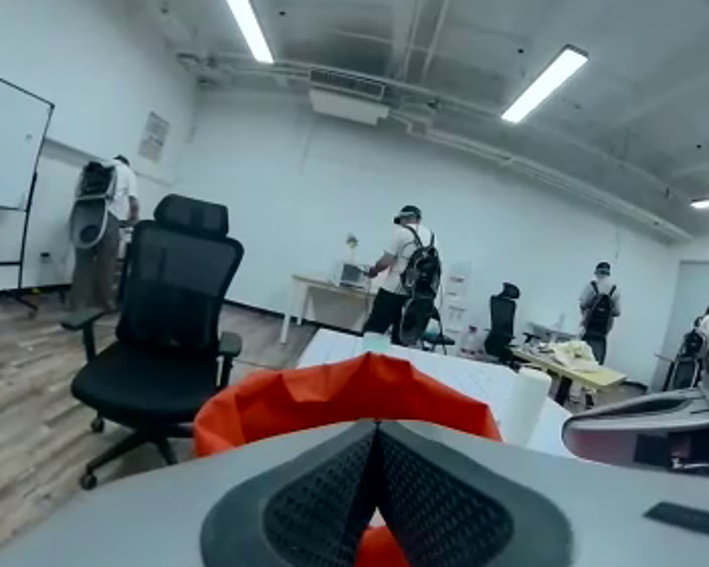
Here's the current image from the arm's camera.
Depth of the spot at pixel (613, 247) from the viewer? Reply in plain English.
Seen from the camera, the spot at pixel (613, 247) lies at a depth of 3.87 m.

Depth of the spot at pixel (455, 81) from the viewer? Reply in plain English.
Seen from the camera, the spot at pixel (455, 81) lies at a depth of 3.35 m.

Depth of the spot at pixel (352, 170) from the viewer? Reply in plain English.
Seen from the camera, the spot at pixel (352, 170) lies at a depth of 3.92 m.

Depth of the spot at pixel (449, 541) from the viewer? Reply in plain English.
Seen from the camera, the spot at pixel (449, 541) lies at a depth of 0.07 m.

